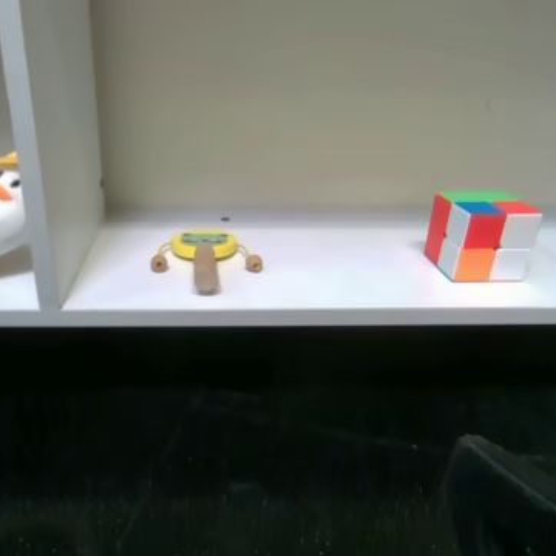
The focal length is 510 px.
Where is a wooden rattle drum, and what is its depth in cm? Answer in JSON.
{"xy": [200, 246], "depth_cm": 37.8}
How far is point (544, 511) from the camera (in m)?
0.072
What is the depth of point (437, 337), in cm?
43.1
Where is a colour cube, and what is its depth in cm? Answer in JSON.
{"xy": [484, 224], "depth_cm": 33.2}
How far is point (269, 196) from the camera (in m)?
0.484
